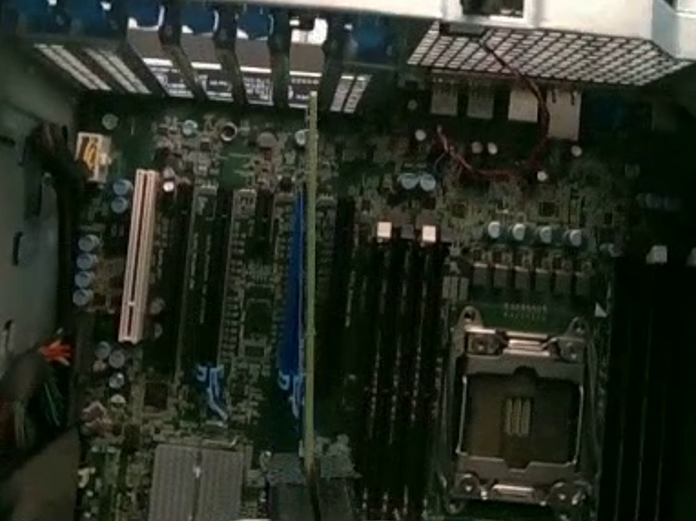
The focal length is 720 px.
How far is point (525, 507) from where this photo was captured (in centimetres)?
37.9

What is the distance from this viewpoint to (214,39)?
0.256 metres

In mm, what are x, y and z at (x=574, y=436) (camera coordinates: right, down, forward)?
(112, 87, 379)

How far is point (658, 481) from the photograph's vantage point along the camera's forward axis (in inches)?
15.05

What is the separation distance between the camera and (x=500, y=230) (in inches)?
14.54

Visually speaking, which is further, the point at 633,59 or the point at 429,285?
the point at 429,285

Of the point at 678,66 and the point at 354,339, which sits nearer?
the point at 678,66

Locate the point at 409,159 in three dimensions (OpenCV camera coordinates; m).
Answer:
(0.031, -0.052, 0.372)

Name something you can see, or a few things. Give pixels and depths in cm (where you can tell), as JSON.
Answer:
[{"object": "processor socket", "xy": [522, 410], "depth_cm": 37.6}, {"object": "ram", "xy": [312, 286]}]

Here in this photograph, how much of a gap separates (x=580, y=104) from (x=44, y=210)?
0.260m

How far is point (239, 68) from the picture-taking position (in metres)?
0.288

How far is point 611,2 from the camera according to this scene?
0.739 ft

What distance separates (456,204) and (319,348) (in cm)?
10.1

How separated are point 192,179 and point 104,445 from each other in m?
0.142

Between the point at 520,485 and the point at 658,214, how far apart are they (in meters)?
0.154

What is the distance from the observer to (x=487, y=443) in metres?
0.374

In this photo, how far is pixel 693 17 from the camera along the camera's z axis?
9.55 inches

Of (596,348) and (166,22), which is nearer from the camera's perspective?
(166,22)
